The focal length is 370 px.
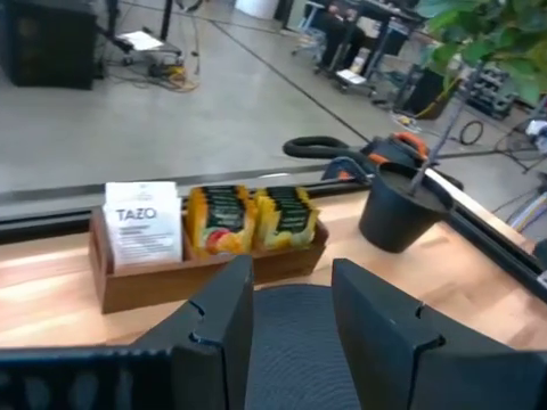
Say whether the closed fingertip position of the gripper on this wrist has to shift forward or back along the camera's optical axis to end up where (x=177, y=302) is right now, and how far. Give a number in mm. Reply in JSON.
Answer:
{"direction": "forward", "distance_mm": 254}

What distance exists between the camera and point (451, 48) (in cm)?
41.9

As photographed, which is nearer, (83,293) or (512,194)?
(83,293)

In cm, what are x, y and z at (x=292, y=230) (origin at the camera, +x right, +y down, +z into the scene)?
(2.1, 2.9, 41.5)

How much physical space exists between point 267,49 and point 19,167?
3.600 metres

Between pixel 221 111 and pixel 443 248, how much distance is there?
8.064 ft

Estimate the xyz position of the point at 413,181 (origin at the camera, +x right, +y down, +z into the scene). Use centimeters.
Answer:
(20.0, -3.3, 53.4)

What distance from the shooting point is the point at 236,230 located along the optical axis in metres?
0.395

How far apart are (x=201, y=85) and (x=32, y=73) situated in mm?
1284

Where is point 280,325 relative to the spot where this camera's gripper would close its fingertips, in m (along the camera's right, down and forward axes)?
(0.000, 0.103, 0.267)

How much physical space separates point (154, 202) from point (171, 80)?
9.536 ft

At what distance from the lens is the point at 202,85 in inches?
122.41

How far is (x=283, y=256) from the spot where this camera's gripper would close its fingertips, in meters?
0.302

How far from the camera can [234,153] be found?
2390mm

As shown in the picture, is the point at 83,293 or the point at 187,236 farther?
the point at 187,236

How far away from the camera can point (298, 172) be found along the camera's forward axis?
2449 millimetres

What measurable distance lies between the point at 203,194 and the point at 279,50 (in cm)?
476.1

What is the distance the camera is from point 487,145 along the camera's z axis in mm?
4182

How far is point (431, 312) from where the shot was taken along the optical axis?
0.073 meters

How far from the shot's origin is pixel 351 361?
3.54 inches

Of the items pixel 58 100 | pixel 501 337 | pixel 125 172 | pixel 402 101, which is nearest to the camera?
pixel 501 337

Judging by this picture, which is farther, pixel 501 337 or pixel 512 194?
pixel 512 194

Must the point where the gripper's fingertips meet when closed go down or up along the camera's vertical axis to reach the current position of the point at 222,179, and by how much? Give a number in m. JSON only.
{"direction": "up", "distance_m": 0.167}

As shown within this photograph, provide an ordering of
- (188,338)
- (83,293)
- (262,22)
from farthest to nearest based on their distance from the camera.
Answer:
(262,22), (83,293), (188,338)

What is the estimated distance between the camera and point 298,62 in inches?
179.56

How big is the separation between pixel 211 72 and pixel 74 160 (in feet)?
6.459

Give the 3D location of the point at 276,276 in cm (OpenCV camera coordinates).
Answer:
(0.3, 8.2, 42.4)
